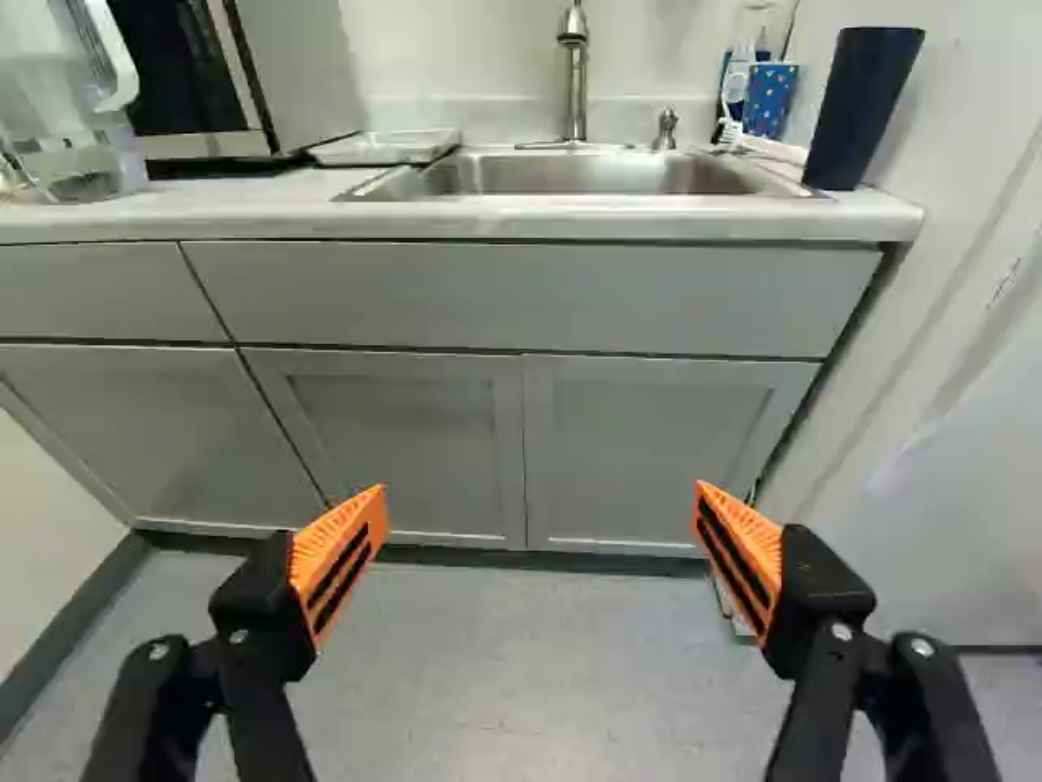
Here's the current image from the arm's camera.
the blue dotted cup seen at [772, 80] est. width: 8 centimetres
